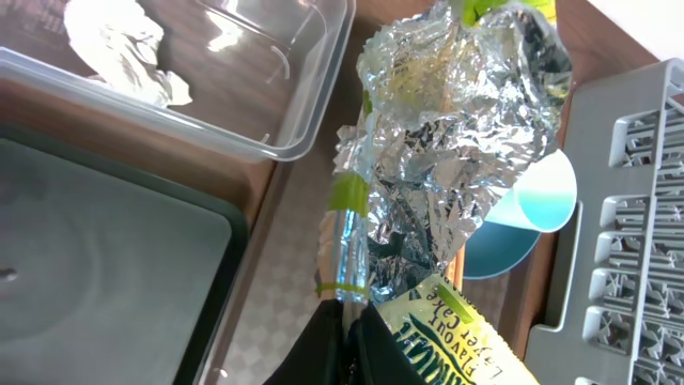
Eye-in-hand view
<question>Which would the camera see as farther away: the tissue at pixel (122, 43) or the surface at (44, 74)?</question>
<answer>The tissue at pixel (122, 43)</answer>
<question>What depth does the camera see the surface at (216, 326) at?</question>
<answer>269 mm</answer>
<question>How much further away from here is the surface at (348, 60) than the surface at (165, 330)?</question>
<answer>75 mm</answer>
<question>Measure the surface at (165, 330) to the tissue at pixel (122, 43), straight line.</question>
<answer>205 mm</answer>
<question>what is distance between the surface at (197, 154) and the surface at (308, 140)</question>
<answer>116 mm</answer>
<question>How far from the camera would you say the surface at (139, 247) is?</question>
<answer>257 mm</answer>
